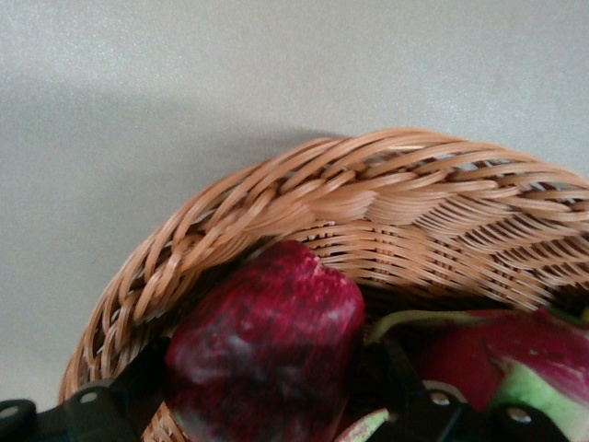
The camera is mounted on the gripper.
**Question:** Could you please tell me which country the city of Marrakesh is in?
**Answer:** Marrakesh is in Morocco.

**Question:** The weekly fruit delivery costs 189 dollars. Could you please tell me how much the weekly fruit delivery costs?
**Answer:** The weekly fruit delivery costs 189 dollars.

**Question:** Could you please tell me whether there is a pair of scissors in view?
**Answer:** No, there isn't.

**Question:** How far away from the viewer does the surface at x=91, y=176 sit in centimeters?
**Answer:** 16.7 cm

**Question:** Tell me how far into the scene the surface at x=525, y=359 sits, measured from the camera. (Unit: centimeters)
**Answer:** 12.5 cm

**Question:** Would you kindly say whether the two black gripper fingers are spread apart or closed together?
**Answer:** The two black gripper fingers are spread apart.

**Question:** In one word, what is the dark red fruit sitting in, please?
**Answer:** Basket

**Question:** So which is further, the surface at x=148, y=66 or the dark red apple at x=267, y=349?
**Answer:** the surface at x=148, y=66

